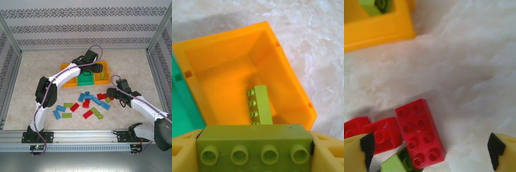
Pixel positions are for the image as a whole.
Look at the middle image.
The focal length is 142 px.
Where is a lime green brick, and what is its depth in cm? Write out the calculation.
Location: (255, 141)
Endpoints: (196, 148), (311, 148)
Span in pixels = 311 - 196 = 115 px
Physical span ~ 6.1 cm
Depth = focal length * physical span / span in pixels = 142 * 6.1 / 115 = 7.5 cm
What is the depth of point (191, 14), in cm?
23.4
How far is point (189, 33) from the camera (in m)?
0.227
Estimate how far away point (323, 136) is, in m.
0.083
